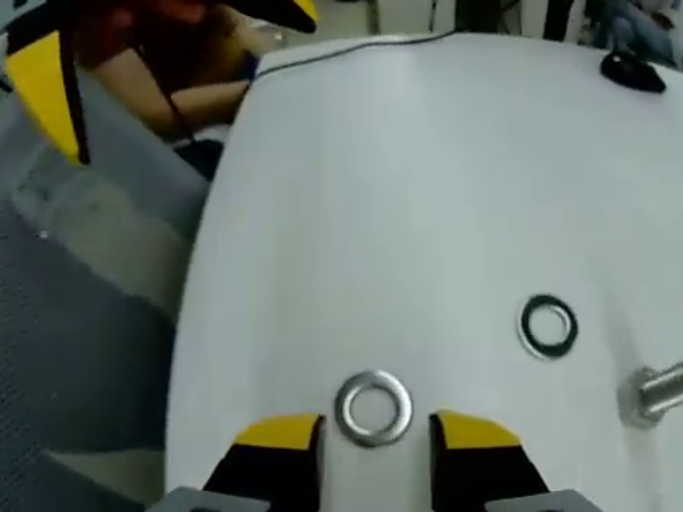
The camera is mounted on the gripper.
Operator: When you look at this photo, can you tell me which of the two, point (x=633, y=379) or point (x=578, y=7), is positioned farther away from the camera that took it?
Robot: point (x=578, y=7)
Operator: Quick check: how far is point (x=633, y=379) from point (x=474, y=145)? I need it in centimeters. Digits only.
Robot: 19.0
Operator: How far is point (x=446, y=25) from point (x=578, y=7)? I need it in centimeters. Digits only.
Robot: 83.6
Operator: Which has more distance from the camera: point (x=392, y=381) or point (x=474, y=145)?
Robot: point (x=474, y=145)
Operator: How far is point (x=152, y=213) from me, looking through this camera? I need it in centimeters. Digits only.
Robot: 22.5
Operator: how far away is point (x=446, y=25) from the camera in this shot
I need it in centimeters. Digits only.
Robot: 156.0
Operator: depth from camera for point (x=503, y=402)
I need it in centimeters. Digits only.
Robot: 13.7
Operator: How far do you reckon point (x=152, y=213) is from point (x=392, y=381)? I need it in centimeters. Digits only.
Robot: 19.9
